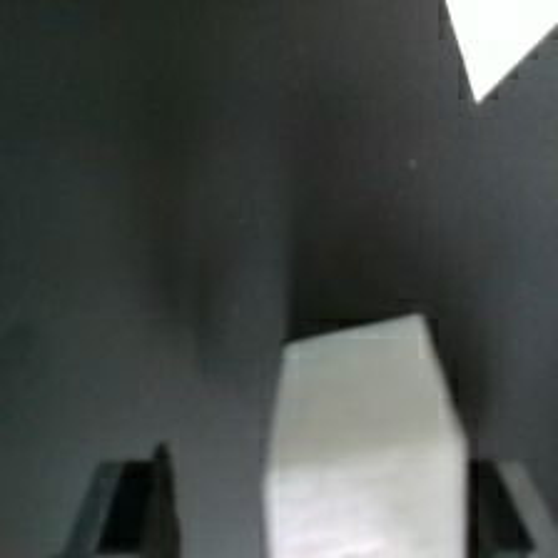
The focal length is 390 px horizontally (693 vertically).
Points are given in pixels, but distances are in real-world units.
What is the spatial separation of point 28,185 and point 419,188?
0.091m

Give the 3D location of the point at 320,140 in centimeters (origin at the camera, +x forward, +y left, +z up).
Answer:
(8.5, -0.8, 1.6)

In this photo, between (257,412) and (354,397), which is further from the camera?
(257,412)

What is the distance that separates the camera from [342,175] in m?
0.086

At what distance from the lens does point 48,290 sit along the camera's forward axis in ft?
0.322

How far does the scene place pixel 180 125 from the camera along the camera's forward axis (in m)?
0.088

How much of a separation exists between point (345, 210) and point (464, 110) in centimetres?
2.7

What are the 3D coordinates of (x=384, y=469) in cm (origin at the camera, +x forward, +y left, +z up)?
(6.4, -1.7, -1.8)

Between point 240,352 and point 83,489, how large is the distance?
50 mm

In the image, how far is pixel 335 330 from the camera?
9.1 centimetres

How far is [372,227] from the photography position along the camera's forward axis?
0.087m

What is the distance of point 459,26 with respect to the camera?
79 millimetres

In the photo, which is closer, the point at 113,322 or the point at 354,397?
the point at 354,397

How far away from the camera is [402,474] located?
64 millimetres

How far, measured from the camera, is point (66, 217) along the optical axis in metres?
0.095

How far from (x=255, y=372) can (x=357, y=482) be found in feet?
0.119

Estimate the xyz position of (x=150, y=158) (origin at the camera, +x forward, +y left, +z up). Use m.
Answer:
(0.090, 0.030, 0.015)

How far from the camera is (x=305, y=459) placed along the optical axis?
2.60 inches

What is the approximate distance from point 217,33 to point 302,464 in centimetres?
5.3
